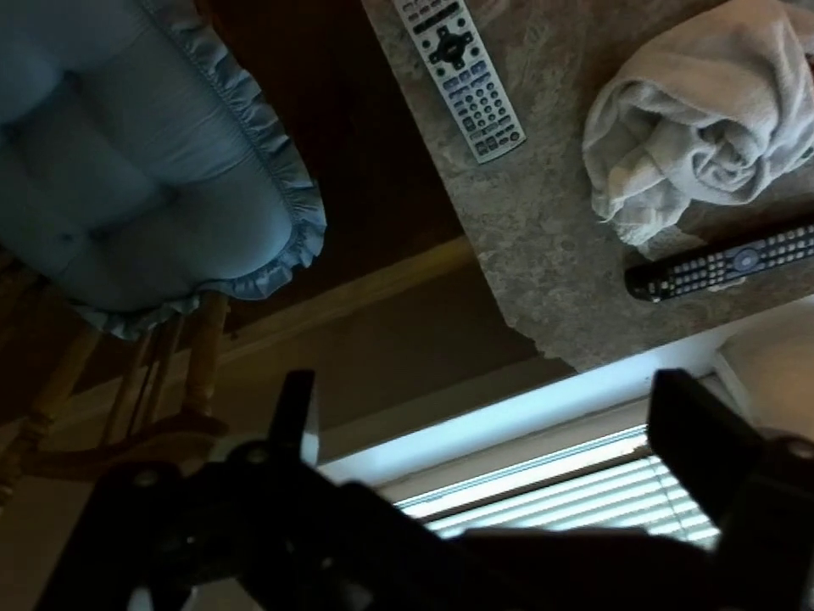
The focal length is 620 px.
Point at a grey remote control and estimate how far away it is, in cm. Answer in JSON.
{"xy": [465, 84], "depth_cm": 54.1}
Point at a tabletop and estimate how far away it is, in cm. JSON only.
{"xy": [553, 280], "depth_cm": 70.3}
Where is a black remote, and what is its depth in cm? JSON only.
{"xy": [732, 255], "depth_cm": 65.6}
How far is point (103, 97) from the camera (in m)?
0.676
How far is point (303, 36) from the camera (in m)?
1.055
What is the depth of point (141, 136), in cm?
68.6
